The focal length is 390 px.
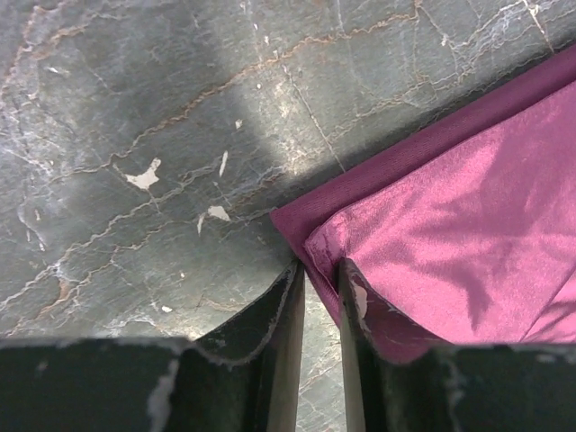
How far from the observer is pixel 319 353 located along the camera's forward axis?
7.18 inches

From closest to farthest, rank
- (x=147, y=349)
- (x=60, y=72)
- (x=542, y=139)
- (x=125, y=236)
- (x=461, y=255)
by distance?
(x=147, y=349) < (x=60, y=72) < (x=125, y=236) < (x=542, y=139) < (x=461, y=255)

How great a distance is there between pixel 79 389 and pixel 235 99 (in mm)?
94

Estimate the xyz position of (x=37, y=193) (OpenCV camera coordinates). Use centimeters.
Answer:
(-6.8, -0.6, 11.2)

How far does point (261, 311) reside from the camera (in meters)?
0.09

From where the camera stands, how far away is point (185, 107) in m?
0.11

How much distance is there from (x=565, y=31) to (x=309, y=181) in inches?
4.30

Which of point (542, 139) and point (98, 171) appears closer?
point (98, 171)

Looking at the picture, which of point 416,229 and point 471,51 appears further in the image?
point 416,229

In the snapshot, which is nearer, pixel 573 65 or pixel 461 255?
pixel 573 65

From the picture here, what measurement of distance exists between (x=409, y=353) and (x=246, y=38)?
0.09 metres

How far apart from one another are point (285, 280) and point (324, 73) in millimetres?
63

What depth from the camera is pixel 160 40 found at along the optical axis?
0.332 feet

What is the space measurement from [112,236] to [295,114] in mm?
67

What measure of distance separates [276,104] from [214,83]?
0.74 inches

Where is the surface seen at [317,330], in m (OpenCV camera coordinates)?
(0.013, 0.051, 0.174)

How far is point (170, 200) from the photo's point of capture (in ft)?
0.41

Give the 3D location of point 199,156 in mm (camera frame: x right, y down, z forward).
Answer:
(-26, -18, 119)

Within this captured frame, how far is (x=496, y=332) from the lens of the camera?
208mm

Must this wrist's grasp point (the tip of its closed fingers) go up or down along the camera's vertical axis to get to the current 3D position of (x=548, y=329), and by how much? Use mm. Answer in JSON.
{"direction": "down", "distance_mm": 55}

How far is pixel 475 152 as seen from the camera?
0.461 feet

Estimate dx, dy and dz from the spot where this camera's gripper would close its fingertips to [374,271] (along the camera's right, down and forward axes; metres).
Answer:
(0.023, 0.004, 0.009)

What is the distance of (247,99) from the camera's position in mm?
114

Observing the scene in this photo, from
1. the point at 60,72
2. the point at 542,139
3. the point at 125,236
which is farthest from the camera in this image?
the point at 542,139

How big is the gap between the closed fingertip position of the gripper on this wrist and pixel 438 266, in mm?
58

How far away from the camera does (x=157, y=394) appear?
35mm

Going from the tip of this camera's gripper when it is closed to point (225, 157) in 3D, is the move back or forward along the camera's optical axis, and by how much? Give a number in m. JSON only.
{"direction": "back", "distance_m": 0.028}
